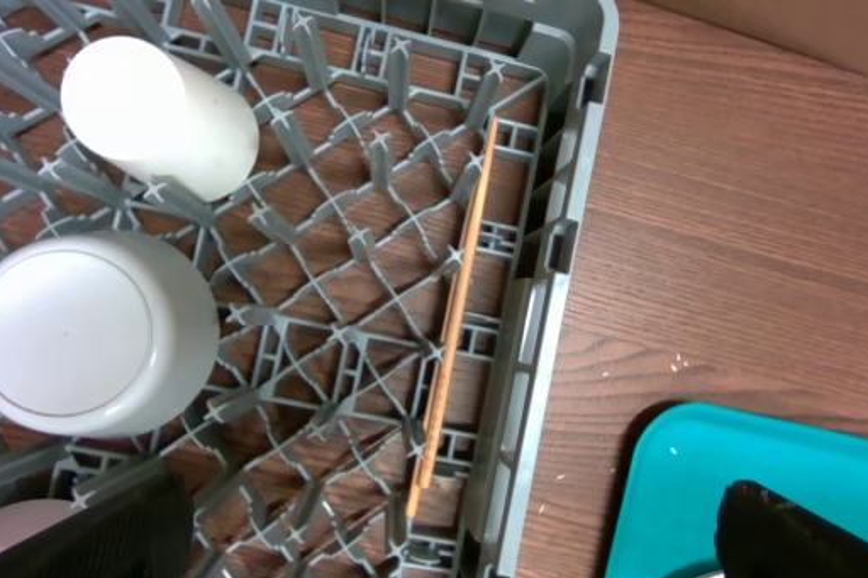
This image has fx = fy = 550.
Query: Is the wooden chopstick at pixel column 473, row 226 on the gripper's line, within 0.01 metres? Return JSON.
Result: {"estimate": false}
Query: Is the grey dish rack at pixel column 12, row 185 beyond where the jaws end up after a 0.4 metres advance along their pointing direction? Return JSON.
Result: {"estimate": false}
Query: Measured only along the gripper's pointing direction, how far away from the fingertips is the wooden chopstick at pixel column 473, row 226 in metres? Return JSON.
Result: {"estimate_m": 0.25}
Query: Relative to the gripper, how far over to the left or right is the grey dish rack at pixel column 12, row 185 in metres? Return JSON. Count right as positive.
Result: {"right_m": -0.26}
